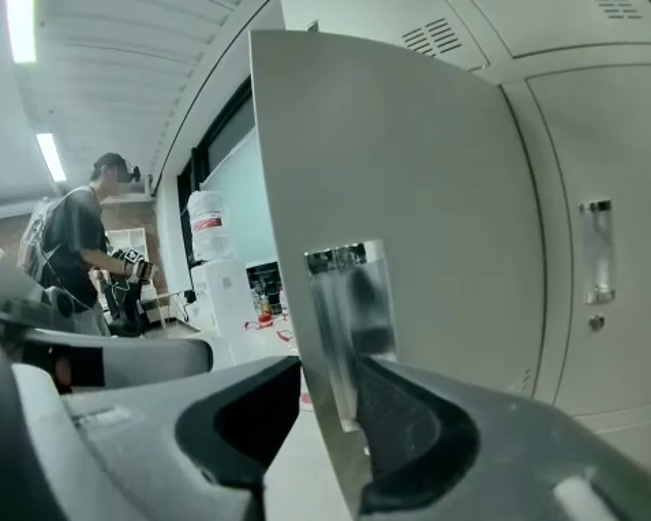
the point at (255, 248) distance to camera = 1926 millimetres
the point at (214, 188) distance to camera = 2330 millimetres
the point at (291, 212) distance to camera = 107 millimetres
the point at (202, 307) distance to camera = 1243 millimetres
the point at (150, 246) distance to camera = 3314 millimetres
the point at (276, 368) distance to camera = 96 millimetres
